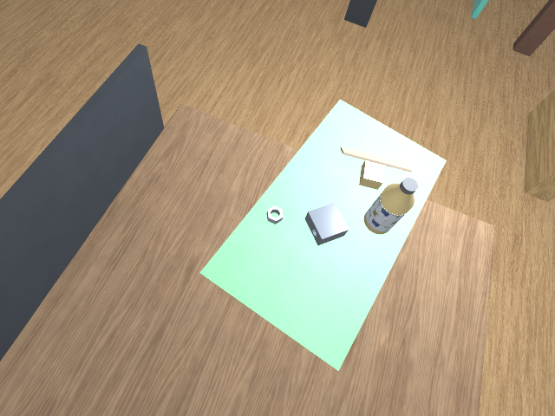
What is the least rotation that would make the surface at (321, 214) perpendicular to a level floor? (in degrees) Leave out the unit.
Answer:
90
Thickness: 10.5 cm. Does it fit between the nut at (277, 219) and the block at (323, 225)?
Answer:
nope
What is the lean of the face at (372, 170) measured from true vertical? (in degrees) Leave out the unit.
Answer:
90
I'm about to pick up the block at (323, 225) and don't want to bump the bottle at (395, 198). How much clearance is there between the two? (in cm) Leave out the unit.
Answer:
5.9
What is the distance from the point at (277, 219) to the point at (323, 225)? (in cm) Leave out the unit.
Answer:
10.0
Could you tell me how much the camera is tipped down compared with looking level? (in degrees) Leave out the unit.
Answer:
62
